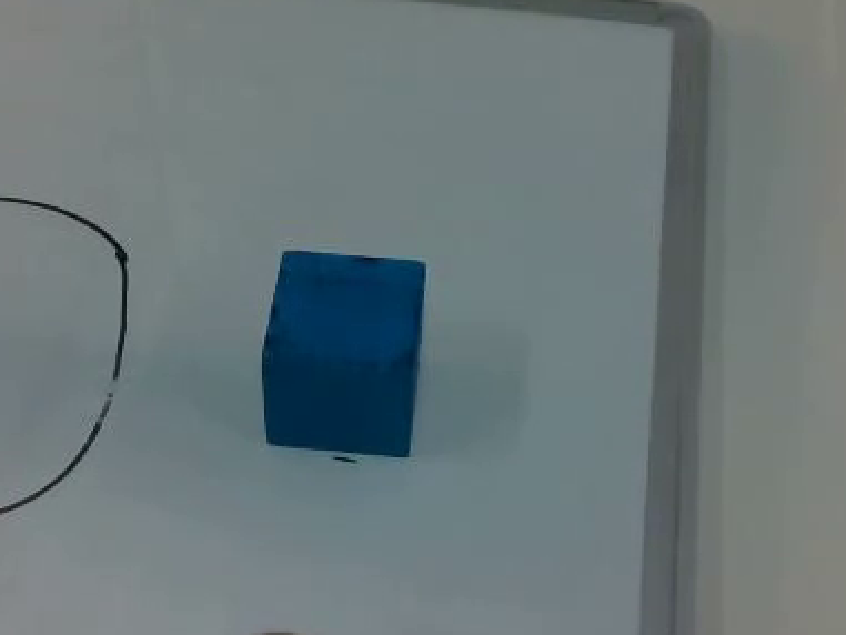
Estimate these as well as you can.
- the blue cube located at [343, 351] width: 50 millimetres
